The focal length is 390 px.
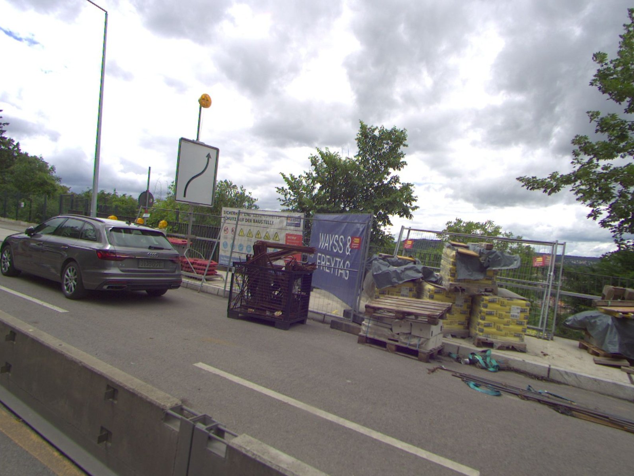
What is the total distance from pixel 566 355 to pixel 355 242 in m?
4.04

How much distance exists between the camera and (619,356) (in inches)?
236

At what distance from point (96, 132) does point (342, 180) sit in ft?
41.0

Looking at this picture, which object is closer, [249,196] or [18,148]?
[249,196]

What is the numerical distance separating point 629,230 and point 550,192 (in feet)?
7.53

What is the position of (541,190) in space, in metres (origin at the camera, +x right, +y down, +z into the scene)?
(5.63, -1.15, 9.48)

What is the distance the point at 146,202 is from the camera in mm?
13487

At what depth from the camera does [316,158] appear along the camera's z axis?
13422mm

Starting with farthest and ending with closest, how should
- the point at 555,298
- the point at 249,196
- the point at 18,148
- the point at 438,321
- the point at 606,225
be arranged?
the point at 18,148 > the point at 249,196 > the point at 606,225 > the point at 555,298 > the point at 438,321

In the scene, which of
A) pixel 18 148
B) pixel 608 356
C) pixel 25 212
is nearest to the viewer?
pixel 608 356

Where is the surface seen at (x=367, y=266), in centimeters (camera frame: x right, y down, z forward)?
(100, 54, 764)

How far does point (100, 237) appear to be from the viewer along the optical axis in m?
7.13

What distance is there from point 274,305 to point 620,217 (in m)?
8.72

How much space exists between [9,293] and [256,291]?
13.7ft

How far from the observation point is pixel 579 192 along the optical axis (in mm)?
10642

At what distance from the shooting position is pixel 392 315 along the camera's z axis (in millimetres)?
6099

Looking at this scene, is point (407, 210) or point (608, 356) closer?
point (608, 356)

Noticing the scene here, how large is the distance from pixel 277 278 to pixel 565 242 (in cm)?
593

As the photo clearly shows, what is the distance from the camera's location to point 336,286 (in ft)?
28.4

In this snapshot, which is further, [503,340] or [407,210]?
[407,210]

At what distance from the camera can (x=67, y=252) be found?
23.8ft

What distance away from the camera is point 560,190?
9.06m

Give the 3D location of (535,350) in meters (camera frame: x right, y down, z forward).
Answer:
(3.74, 1.84, 6.43)
